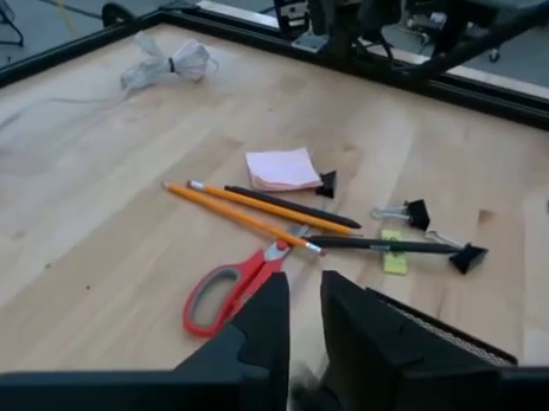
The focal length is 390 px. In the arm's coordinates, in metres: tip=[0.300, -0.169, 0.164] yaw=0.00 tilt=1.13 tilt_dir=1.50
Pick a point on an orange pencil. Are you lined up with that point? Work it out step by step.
Orange pencil: pixel (186, 193)
Where the gripper would land if lowered vertically: below the image
Gap right in the image: about -0.066 m
Gap up in the image: about 0.231 m
Image right, in the arm's axes = (cos(yaw), sin(yaw)) = (cos(0.00), sin(0.00)) = (1.000, 0.000)
Image up, in the arm's axes = (-sin(yaw), cos(yaw)) = (0.000, 1.000)
Move = gap right * image right + gap up * image up = -0.066 * (1.000, 0.000) + 0.231 * (0.000, 1.000) = (-0.066, 0.231) m
New position = tip + move = (0.300, -0.169) + (-0.066, 0.231) = (0.234, 0.062) m
Length of the move = sqrt((-0.066)^2 + 0.231^2) = 0.240 m
Lined up (within 0.02 m)? 0.240 >= 0.02, so no
